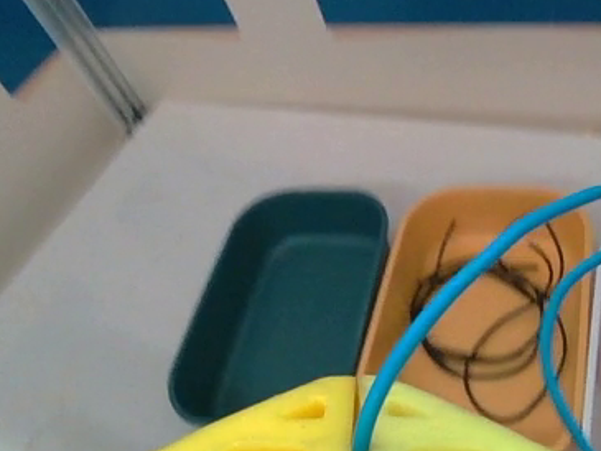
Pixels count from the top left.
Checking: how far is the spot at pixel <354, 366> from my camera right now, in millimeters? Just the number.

511

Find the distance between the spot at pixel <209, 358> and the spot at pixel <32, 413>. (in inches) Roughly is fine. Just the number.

8

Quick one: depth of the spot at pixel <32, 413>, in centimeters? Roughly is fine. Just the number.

68

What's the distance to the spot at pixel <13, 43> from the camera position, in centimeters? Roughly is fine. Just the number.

85

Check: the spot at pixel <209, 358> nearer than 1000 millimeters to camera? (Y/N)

Y

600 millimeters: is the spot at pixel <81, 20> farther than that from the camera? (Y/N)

Y

